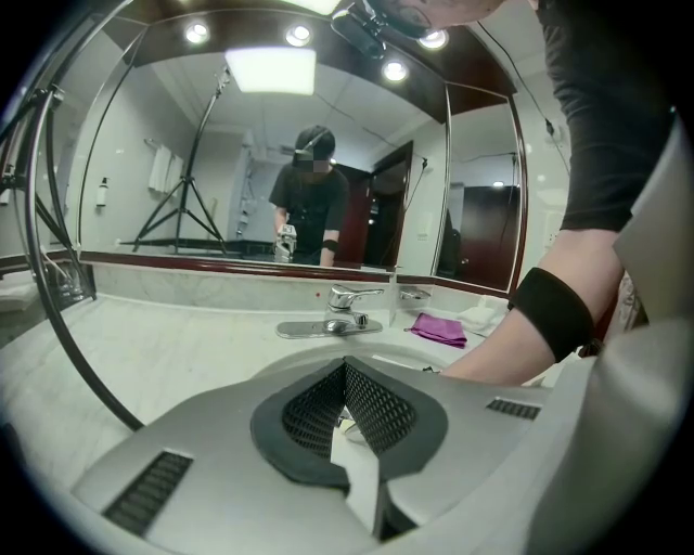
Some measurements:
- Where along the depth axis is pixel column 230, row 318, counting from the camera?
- 34.4 centimetres.
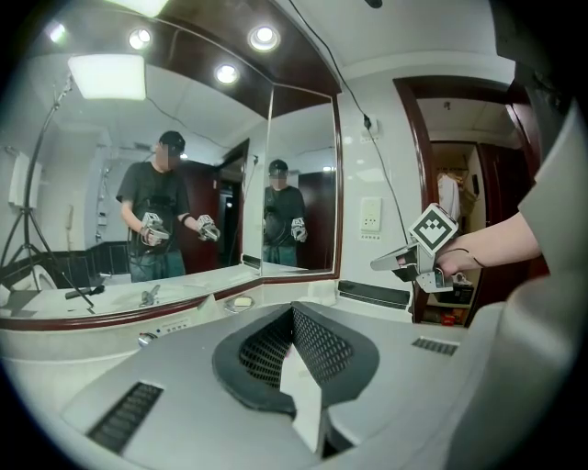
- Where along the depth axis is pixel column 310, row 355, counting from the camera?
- 7.4 centimetres.
